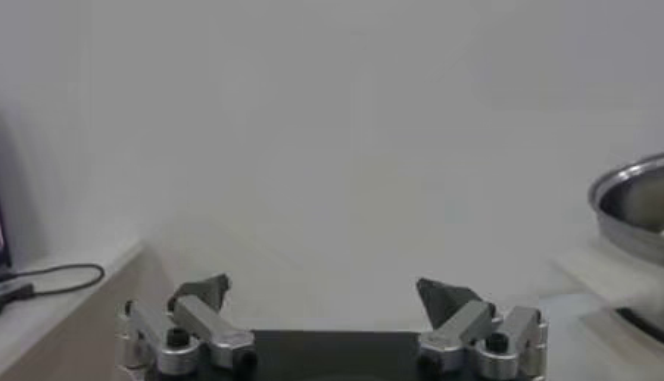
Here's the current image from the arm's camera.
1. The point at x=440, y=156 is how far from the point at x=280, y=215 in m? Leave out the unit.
0.232
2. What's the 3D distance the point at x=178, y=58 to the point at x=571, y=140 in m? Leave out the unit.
0.532
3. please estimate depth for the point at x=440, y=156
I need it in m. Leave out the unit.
0.654
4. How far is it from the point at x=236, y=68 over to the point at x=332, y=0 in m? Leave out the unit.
0.153
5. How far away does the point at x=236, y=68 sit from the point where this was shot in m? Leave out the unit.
0.633
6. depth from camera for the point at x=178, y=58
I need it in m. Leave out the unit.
0.630
